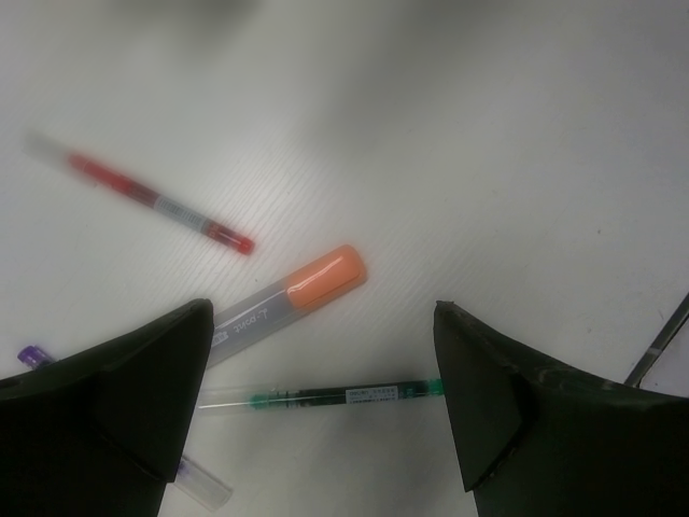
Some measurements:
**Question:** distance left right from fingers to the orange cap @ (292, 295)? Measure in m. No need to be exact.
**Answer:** Left by 0.02m

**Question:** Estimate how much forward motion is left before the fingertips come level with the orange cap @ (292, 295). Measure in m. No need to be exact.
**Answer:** 0.05m

